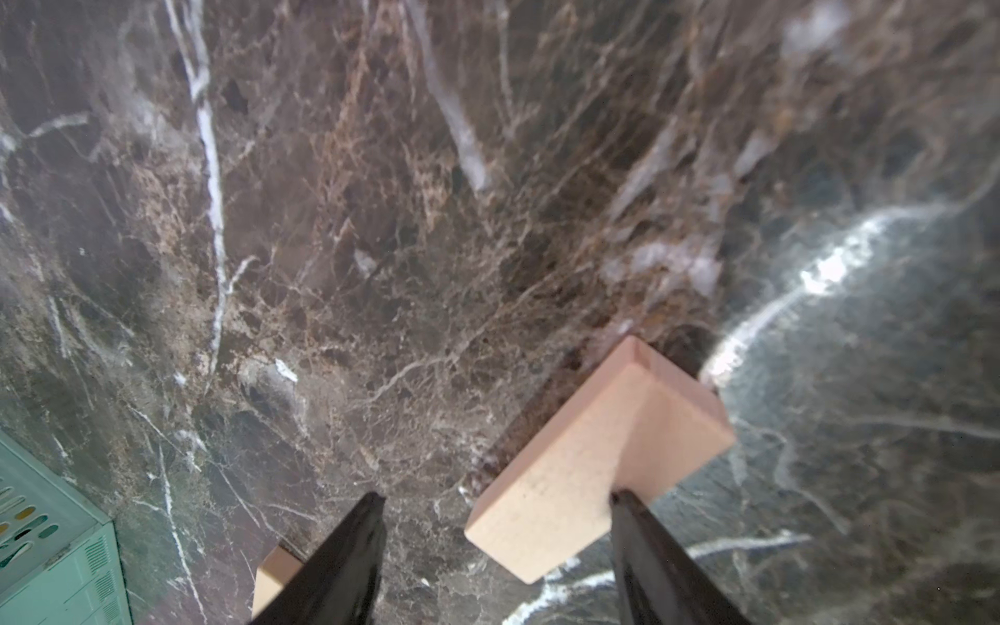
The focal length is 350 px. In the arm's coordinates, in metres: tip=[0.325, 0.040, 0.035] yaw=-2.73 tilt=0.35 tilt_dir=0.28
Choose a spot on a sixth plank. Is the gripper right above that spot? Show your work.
Sixth plank: at (595, 460)
Where the gripper would land: (511, 480)
Offset right in the picture ≈ 0.023 m
Offset up in the picture ≈ 0.015 m
Picture right, in the arm's axes = (cos(yaw), sin(yaw)) = (cos(-2.73), sin(-2.73)) = (-0.916, -0.400)
Picture up, in the arm's axes = (-sin(yaw), cos(yaw)) = (0.400, -0.916)
Move = offset right * picture right + offset up * picture up = 0.023 * (-0.916, -0.400) + 0.015 * (0.400, -0.916) = (-0.015, -0.023) m
New position = tip + move = (0.325, 0.040) + (-0.015, -0.023) = (0.310, 0.017) m
Length of the move = sqrt((-0.015)^2 + (-0.023)^2) = 0.027 m
Lined up (within 0.02 m)? 0.027 >= 0.02, so no
